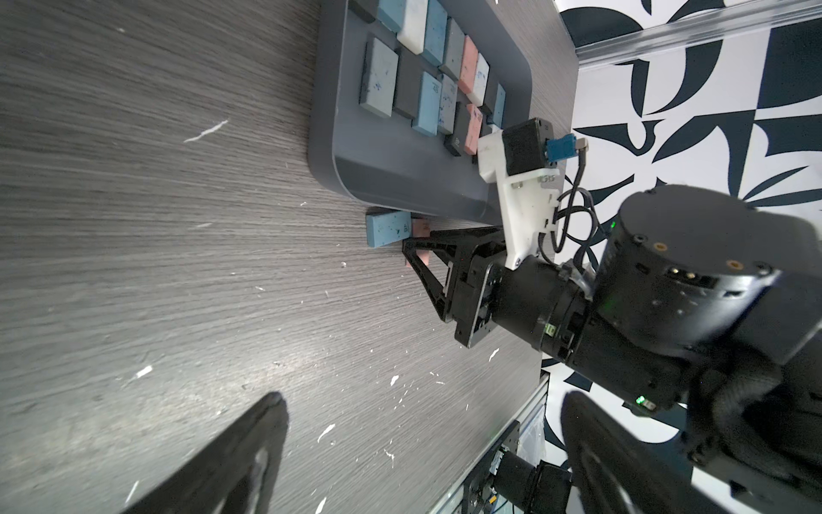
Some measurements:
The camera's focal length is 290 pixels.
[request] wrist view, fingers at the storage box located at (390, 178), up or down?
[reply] To face the storage box located at (390, 178) head-on, the arm should shift in its camera frame up.
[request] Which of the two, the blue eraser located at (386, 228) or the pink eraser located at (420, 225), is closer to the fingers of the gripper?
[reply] Relative to the fingertips, the closer of the blue eraser located at (386, 228) and the pink eraser located at (420, 225) is the blue eraser.
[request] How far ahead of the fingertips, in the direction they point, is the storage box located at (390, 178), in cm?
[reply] Along the gripper's pointing direction, the storage box located at (390, 178) lies ahead of the fingertips by 18.5cm.
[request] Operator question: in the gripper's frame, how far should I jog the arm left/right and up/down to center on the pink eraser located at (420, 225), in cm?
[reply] Aligning the claw with the pink eraser located at (420, 225) in the gripper's own frame takes 0.3cm to the right and 2.3cm down.
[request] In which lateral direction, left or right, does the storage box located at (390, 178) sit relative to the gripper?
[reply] To bring the tool in line with the storage box located at (390, 178), nudge it left.
